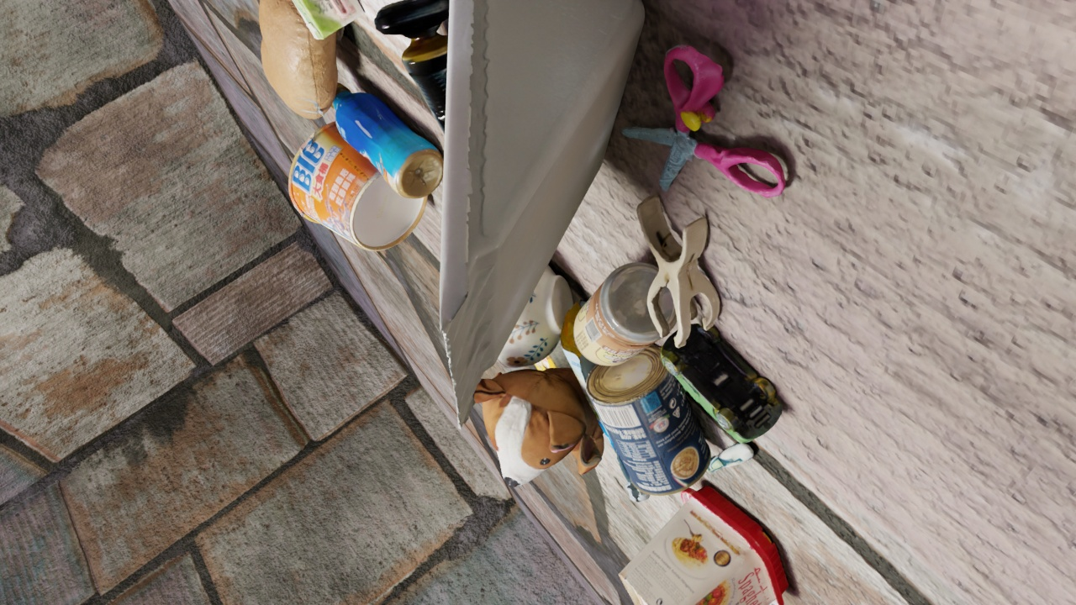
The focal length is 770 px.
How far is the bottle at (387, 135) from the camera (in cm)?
89.0
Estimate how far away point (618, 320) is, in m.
0.559
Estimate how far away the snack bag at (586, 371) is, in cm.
73.5
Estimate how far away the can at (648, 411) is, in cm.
65.6
